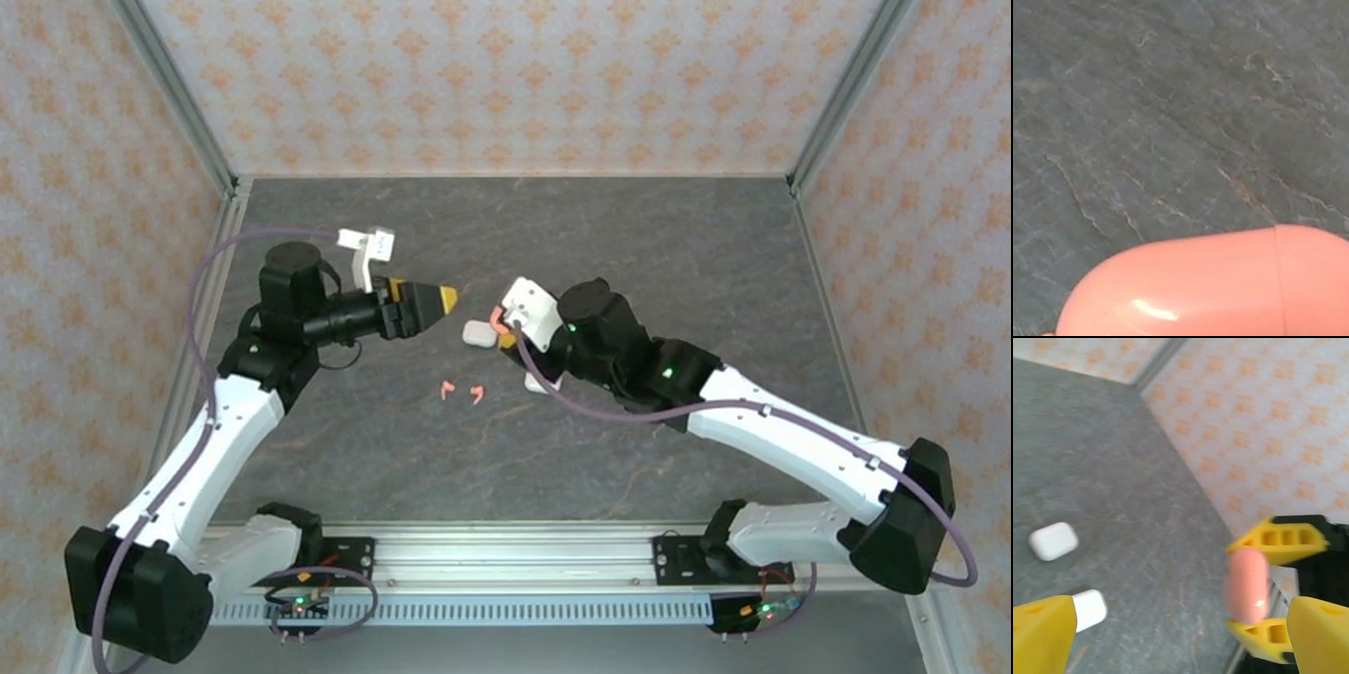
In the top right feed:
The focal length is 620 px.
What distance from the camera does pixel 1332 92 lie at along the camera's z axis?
51.7cm

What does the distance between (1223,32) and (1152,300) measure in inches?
18.98

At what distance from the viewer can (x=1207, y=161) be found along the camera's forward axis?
1.461 feet

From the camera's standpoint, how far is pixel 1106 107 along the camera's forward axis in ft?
1.498

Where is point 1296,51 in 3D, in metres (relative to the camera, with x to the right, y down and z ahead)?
(0.101, -0.101, 0.540)

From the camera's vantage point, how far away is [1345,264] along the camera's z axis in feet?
0.239

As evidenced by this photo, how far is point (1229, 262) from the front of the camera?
74 millimetres

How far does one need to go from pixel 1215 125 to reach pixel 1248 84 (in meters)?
0.058

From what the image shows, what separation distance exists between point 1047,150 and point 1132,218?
7.4 centimetres

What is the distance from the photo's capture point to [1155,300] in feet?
0.234

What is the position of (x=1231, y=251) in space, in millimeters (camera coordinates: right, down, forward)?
(6, 10, 76)

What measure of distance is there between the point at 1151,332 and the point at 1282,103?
1.448 ft

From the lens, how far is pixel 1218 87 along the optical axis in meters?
0.493

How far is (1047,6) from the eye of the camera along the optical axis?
0.507 m

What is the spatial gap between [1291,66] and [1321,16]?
0.085 m

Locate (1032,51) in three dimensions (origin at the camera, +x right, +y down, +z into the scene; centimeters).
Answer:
(-10.6, -8.4, 47.6)

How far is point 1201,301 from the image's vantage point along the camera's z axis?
0.070m

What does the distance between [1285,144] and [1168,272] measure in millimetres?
406
